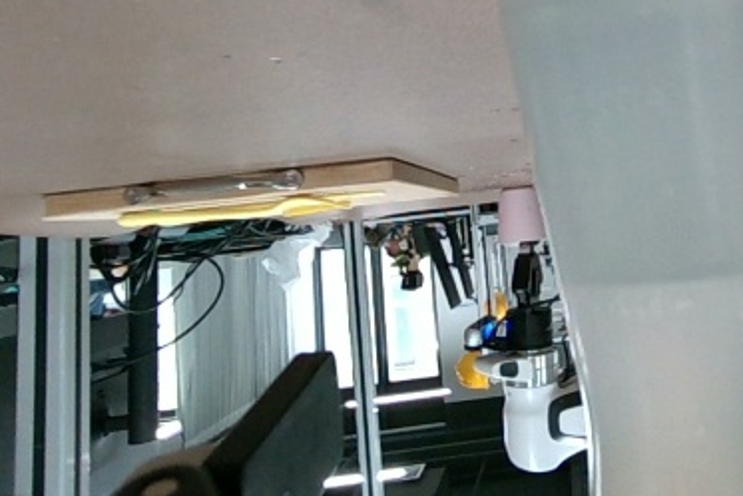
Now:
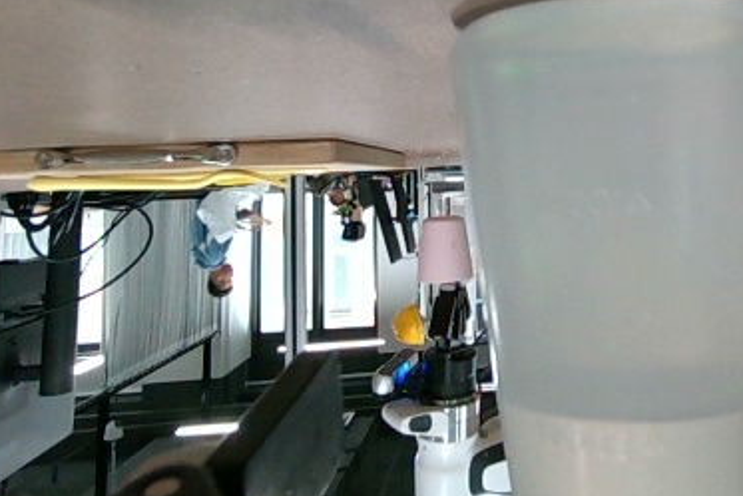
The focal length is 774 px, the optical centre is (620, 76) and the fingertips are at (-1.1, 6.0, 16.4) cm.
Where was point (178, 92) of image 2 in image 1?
[242, 105]
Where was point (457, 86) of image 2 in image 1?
[507, 39]
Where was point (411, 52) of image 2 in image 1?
[457, 25]
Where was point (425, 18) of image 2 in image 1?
out of view
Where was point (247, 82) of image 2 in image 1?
[306, 90]
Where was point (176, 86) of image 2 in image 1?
[239, 98]
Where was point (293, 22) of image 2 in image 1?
[340, 5]
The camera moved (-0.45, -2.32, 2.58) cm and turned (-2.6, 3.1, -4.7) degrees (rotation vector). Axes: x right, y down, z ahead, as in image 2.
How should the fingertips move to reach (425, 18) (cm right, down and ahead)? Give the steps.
In image 1: out of view, so can't triangulate
Estimated depth ≈ 14.6 cm
Right of the camera = (x - centre x) × depth / focal length = (425 - 620) × 14.6 / 774 = -3.7 cm
Down from the camera = (y - centre y) × depth / focal length = (18 - 76) × 14.6 / 774 = -1.1 cm
Offset = (right, down, depth) - fingertips = (-3.7, -1.1, 14.6) - (-1.1, 6.0, 16.4) = (-2.6, -7.1, -1.8) cm
If I closed now, would that point be between the fingertips? no
